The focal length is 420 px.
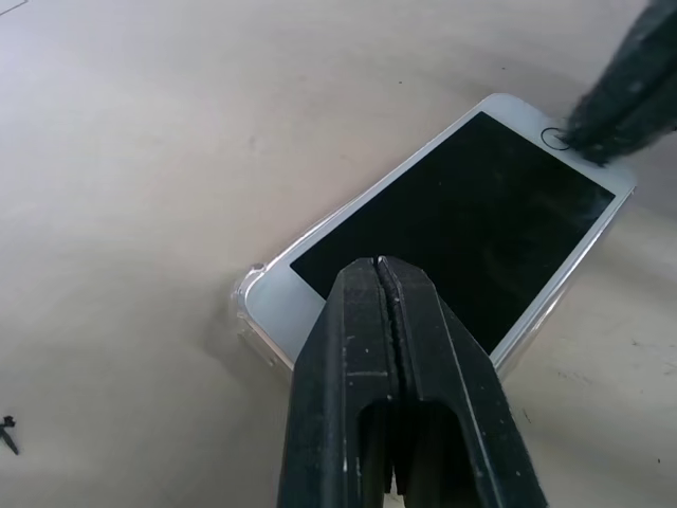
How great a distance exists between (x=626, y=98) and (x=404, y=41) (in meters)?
0.092

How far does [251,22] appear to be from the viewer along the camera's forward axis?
171 millimetres

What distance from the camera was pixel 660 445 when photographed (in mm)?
98

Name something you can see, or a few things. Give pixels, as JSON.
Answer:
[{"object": "clear plastic phone case", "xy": [240, 300]}]

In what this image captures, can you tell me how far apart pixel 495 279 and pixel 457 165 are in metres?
0.040

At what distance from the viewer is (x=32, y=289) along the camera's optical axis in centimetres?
10.0

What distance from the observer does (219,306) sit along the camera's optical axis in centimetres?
10.3

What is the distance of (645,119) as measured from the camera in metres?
0.118

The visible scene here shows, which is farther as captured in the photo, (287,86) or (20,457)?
(287,86)

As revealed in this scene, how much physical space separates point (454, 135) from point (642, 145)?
0.056 metres

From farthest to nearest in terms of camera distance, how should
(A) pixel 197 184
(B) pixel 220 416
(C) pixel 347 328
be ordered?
(A) pixel 197 184 → (B) pixel 220 416 → (C) pixel 347 328

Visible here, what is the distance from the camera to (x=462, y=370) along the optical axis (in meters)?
0.060

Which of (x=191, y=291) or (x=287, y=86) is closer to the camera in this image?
(x=191, y=291)

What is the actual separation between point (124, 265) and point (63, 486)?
5.0cm

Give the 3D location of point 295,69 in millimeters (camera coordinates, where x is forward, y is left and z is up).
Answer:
(158, 16, 71)

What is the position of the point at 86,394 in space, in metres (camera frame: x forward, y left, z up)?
(0.089, 0.054, -0.030)

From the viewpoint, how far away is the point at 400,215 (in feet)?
0.402

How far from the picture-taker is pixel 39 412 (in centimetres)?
8.6
